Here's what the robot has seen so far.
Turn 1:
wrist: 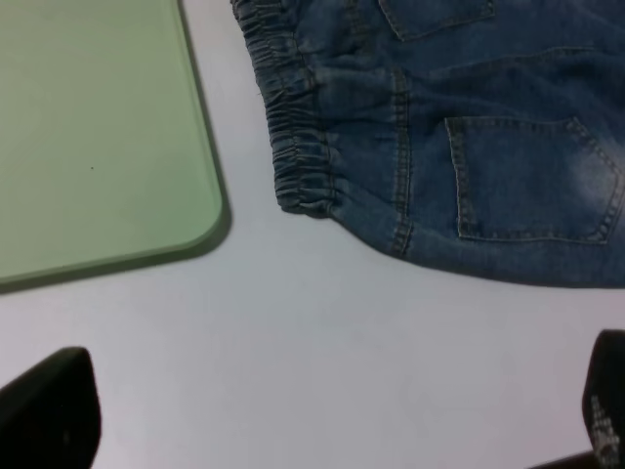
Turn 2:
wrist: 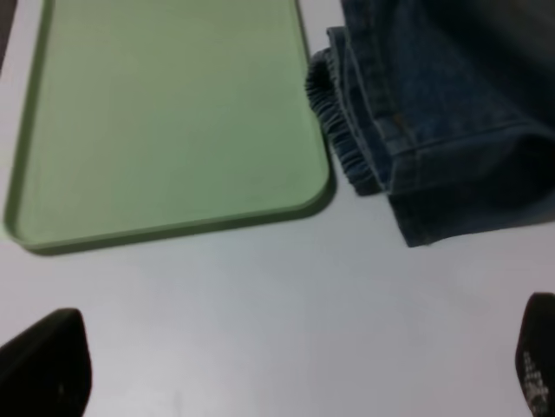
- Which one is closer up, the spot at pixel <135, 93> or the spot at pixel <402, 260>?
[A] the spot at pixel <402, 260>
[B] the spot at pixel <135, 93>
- [A] the spot at pixel <402, 260>
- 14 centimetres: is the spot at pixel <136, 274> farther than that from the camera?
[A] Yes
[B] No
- [A] Yes
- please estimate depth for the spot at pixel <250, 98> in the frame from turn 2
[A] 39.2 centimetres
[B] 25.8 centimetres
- [A] 39.2 centimetres
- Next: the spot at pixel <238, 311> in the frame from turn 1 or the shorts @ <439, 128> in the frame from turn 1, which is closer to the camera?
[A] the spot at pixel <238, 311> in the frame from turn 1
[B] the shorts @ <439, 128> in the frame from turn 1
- [A] the spot at pixel <238, 311> in the frame from turn 1
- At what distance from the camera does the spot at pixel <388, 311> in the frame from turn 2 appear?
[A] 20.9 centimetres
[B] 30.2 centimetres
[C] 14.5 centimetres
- [B] 30.2 centimetres
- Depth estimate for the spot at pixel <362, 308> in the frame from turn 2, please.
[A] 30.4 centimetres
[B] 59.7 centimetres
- [A] 30.4 centimetres
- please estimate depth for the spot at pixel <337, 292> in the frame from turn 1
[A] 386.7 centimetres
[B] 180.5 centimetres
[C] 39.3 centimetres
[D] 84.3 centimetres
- [C] 39.3 centimetres
